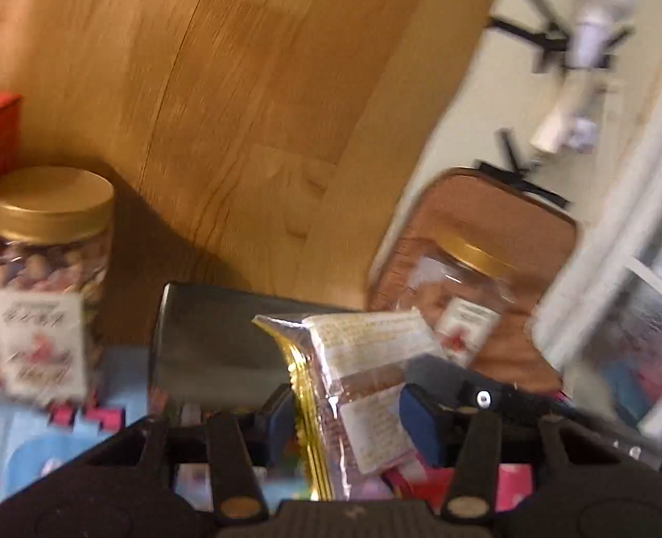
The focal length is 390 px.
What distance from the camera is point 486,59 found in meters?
0.341

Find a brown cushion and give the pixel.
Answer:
[500, 217]

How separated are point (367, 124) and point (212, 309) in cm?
21.6

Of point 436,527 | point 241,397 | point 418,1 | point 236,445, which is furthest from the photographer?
point 418,1

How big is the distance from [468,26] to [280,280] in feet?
1.087

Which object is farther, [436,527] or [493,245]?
[493,245]

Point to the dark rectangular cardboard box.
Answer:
(211, 346)

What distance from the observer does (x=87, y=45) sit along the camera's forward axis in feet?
0.716

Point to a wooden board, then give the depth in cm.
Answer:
[242, 103], 29.6 cm

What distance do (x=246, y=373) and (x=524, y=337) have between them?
0.526 meters

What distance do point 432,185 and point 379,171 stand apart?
6.3 cm

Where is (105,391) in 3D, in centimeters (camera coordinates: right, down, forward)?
(-17.6, 9.0, 24.9)

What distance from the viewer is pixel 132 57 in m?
0.241

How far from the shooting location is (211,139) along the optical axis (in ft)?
0.999

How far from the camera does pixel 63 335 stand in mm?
196

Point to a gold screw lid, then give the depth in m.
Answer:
[50,206], 0.175 m

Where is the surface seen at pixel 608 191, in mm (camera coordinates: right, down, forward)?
(468, -144, 524)

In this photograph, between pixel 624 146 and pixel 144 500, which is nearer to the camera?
pixel 144 500

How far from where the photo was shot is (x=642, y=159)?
47.3cm

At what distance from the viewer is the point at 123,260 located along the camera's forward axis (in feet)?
1.077

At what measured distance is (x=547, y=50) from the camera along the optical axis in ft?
1.144
